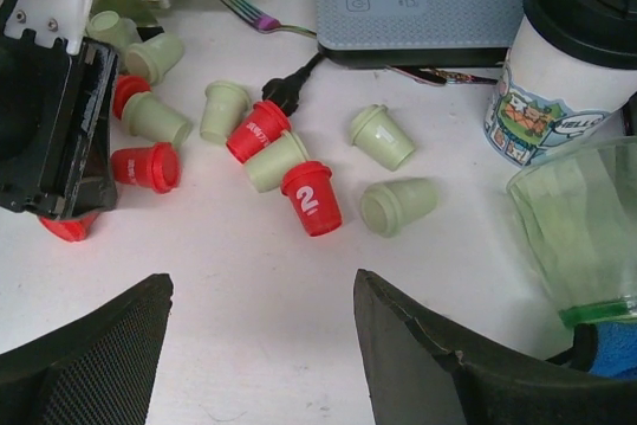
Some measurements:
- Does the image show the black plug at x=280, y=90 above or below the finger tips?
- above
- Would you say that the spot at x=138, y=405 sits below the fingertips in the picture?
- yes
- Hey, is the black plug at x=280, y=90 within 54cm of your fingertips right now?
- yes
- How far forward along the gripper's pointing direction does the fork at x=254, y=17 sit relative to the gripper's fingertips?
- 33.3cm
